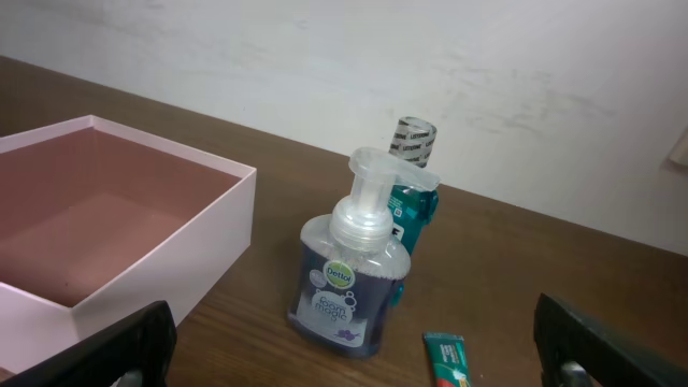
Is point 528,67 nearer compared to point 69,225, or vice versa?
point 69,225

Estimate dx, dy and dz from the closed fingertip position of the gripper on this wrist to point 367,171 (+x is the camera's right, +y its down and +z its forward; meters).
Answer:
(0.017, -0.048, 0.124)

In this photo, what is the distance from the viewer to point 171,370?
0.242 meters

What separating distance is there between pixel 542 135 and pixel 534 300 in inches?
11.38

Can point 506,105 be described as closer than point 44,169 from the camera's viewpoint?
No

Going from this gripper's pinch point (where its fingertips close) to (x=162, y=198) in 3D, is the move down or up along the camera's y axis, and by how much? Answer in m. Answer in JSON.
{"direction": "up", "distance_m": 0.028}

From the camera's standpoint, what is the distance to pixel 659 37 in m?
0.473

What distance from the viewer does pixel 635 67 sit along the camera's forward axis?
0.492 m

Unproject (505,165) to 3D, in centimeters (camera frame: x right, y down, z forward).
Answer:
(28.0, -4.6, 59.1)

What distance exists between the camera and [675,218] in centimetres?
56.6

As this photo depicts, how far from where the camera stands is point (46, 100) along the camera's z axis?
0.589 m

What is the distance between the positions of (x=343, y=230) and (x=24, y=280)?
0.265m

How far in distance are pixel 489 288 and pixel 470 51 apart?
0.354m

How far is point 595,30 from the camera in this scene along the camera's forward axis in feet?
1.592

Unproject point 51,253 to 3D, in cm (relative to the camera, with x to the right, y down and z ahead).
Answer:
(-25.8, 5.4, 30.7)

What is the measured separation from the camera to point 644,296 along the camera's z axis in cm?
44.8

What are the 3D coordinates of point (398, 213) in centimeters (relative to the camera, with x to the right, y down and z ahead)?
(4.7, 1.7, 28.4)

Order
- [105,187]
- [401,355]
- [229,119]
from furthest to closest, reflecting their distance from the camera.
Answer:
1. [229,119]
2. [105,187]
3. [401,355]

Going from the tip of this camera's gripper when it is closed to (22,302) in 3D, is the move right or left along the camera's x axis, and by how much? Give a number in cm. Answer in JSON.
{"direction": "left", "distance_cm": 15.4}

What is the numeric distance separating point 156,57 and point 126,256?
48.4 centimetres

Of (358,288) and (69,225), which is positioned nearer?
(358,288)

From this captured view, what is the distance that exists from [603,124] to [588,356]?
1.948ft

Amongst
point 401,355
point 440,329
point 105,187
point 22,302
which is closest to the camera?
point 22,302

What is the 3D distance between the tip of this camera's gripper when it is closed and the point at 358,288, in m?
0.151

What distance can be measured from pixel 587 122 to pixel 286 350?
551 millimetres

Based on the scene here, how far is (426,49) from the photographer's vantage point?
54.4cm

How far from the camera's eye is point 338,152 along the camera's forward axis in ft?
2.151
